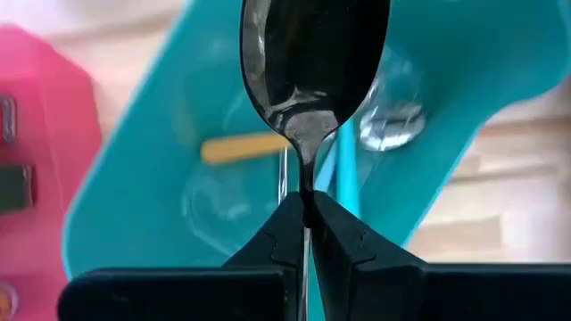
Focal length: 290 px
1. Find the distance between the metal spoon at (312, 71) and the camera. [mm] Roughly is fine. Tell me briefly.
Depth: 93 mm.
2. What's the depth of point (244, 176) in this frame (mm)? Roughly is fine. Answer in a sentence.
The depth is 267 mm.
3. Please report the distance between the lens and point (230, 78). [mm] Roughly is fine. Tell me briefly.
Looks like 237 mm.
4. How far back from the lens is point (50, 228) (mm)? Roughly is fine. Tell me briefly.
Roughly 277 mm from the viewpoint.
